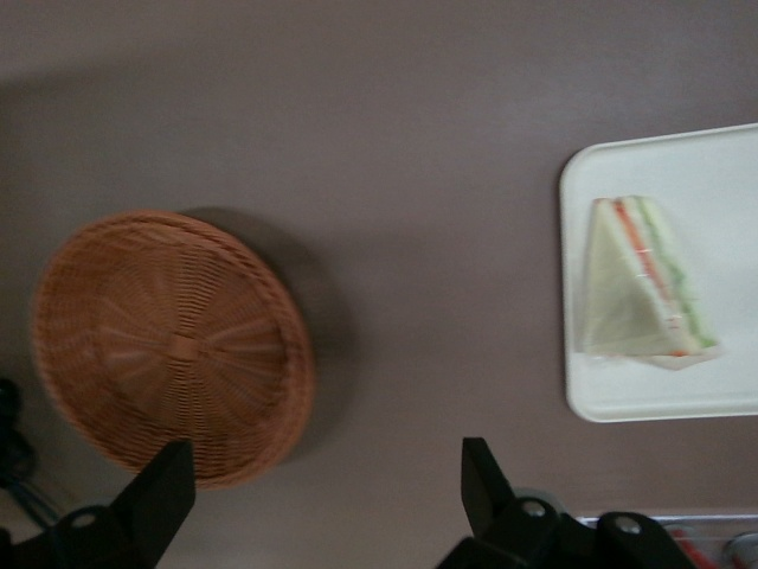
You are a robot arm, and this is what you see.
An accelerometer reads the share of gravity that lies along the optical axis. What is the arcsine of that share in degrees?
74
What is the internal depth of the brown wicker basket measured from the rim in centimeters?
4.7
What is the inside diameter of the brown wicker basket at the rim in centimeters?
27.2
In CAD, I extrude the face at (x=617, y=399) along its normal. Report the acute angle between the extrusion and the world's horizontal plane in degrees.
89
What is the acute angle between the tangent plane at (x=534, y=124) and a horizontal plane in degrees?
0
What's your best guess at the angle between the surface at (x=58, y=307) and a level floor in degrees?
52
